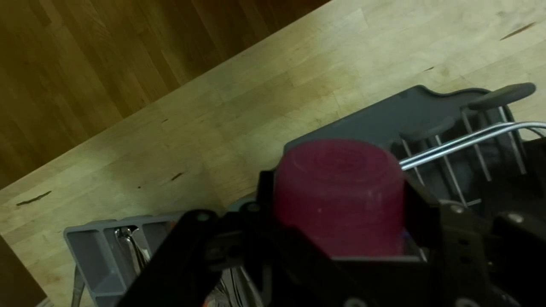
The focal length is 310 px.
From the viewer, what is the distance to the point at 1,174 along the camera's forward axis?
67.18 inches

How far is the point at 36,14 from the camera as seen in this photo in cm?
138.4

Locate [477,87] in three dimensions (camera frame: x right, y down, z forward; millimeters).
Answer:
(222, -74, 344)

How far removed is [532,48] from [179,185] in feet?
1.476

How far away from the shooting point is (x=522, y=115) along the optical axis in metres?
0.344

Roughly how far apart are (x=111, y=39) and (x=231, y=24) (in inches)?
21.61

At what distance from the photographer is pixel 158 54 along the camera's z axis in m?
1.336

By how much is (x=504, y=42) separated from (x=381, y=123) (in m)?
0.146

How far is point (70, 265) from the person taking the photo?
1.793 ft

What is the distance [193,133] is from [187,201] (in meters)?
0.105

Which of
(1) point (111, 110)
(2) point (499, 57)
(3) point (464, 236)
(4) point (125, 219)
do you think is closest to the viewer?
(3) point (464, 236)

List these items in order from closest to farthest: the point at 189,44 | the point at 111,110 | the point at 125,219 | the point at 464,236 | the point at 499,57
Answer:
1. the point at 464,236
2. the point at 499,57
3. the point at 125,219
4. the point at 189,44
5. the point at 111,110

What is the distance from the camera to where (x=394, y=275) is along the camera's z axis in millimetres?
90

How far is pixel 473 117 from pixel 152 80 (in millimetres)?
1317

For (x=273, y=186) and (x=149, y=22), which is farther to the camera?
(x=149, y=22)

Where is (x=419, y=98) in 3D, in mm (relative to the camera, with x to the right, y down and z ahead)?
(161, -63, 349)

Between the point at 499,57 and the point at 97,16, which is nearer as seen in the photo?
the point at 499,57

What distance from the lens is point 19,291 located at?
177.1cm

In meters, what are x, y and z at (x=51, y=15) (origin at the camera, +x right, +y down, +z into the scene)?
(-0.981, -0.609, 1.374)

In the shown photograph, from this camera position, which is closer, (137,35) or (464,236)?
(464,236)

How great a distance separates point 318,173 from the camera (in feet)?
0.476

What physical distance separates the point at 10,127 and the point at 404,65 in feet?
6.377

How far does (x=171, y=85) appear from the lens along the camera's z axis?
1366 mm
